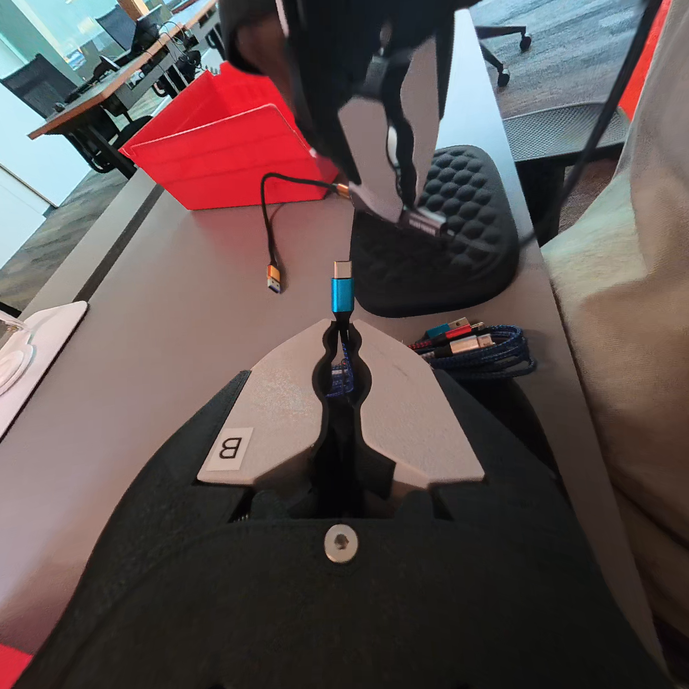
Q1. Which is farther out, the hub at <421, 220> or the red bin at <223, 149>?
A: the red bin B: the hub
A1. A

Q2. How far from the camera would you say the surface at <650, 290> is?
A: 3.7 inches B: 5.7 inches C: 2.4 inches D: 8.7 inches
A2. B

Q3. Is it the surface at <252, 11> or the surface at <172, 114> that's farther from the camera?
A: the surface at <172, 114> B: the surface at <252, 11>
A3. A

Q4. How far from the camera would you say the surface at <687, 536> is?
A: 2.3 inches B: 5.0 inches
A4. B

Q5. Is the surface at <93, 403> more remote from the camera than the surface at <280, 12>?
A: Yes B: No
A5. A

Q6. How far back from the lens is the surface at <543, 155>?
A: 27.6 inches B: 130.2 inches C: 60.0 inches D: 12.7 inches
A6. D

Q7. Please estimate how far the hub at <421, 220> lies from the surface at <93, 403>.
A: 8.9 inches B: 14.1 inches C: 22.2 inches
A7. B

